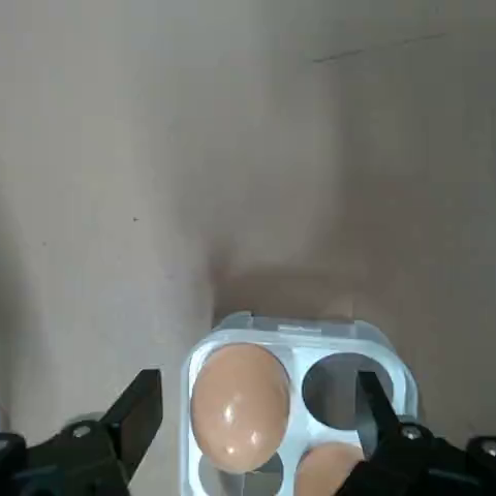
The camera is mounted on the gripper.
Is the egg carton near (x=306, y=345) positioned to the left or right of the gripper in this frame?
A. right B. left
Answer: A. right
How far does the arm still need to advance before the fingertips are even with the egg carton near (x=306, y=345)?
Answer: 16 mm.
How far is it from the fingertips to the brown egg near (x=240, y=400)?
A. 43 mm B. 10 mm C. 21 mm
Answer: B. 10 mm
